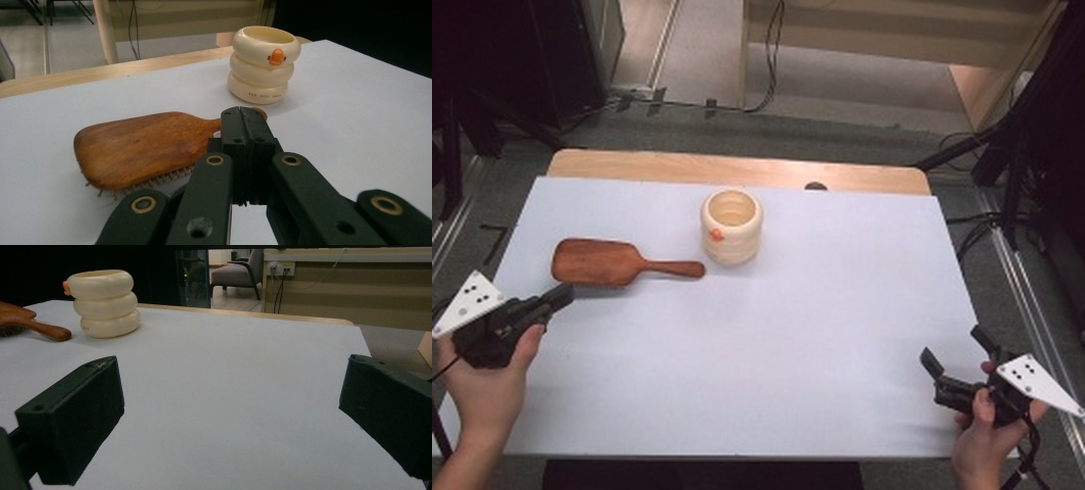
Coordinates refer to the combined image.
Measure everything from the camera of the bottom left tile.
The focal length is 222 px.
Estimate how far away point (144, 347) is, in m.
0.341
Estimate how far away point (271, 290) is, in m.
1.509
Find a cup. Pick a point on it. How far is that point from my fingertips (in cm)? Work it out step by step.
Where the fingertips would meet: pixel (233, 379), depth: about 11.2 cm
Cup: pixel (104, 302), depth: about 35.0 cm
Forward = object depth - fingertip depth = 35.0 - 11.2 = 23.8 cm
Right of the fingertips: about -18.5 cm
Down from the fingertips: about -10.9 cm
Straight-line distance = sqrt(forward^2 + right^2 + down^2) = sqrt(23.8^2 + (-18.5)^2 + (-10.9)^2) = 32.1 cm
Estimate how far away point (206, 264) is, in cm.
200.9
